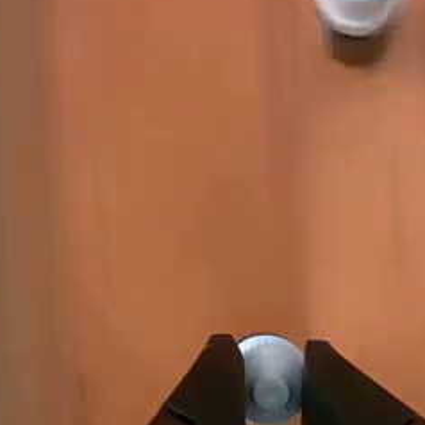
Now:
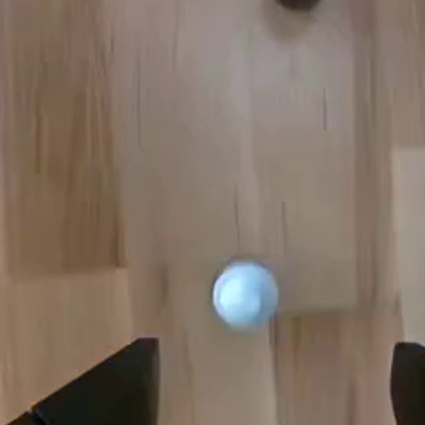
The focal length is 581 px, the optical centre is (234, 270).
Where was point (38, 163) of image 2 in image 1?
out of view
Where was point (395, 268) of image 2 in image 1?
out of view
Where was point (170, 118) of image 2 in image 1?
out of view
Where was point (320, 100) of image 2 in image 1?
out of view
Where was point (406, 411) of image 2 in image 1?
on the gripper
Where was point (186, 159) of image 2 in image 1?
out of view
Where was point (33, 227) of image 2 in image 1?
out of view
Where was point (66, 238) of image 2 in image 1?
out of view
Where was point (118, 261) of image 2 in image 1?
out of view
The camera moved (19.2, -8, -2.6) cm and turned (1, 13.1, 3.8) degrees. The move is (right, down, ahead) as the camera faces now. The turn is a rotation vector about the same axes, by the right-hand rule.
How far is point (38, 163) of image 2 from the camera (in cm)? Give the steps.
In image 1: out of view, so can't triangulate
Estimated depth ≈ 18.3 cm
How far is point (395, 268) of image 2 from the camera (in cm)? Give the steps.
In image 1: out of view, so can't triangulate
Estimated depth ≈ 18.8 cm
